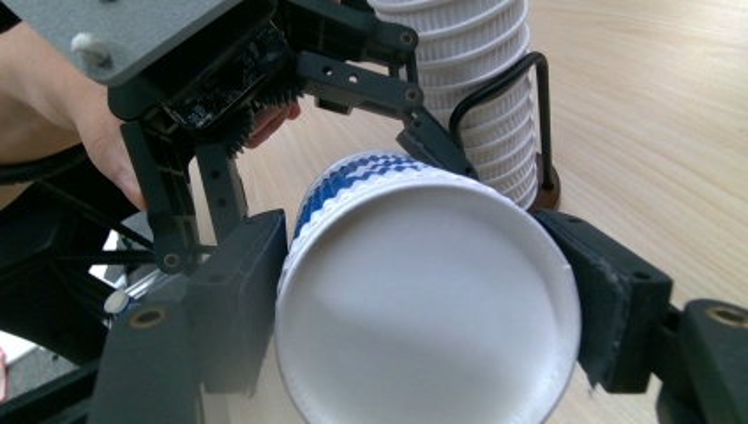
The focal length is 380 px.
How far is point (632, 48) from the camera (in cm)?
36.3
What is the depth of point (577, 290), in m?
0.078
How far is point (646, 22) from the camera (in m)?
0.379
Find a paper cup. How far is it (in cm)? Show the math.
Pixel: (427, 315)
Edge pixels: (279, 287), (574, 287)
Size in pixels = 574 − 279 = 295 px
Physical size ≈ 5.4 cm
Distance = focal length × physical size ÷ size in pixels = 380 × 5.4 ÷ 295 = 7.0 cm
